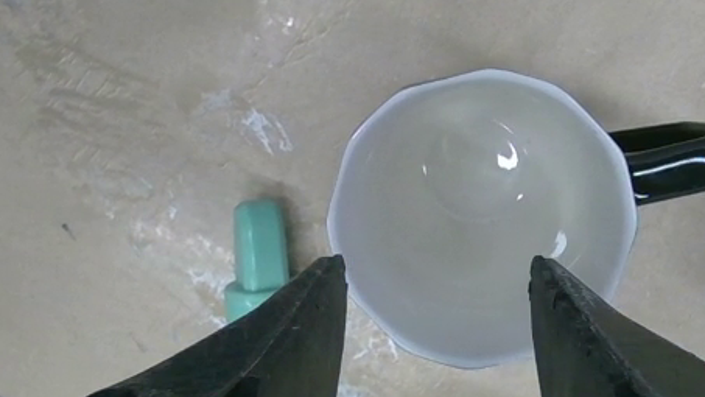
If you read the photo like a line of Hebrew text, does the black handle at 679,153 come before or after the middle? -> Before
Which side, left or right, should the arm veer to avoid clipping the black handle at 679,153? -> Left
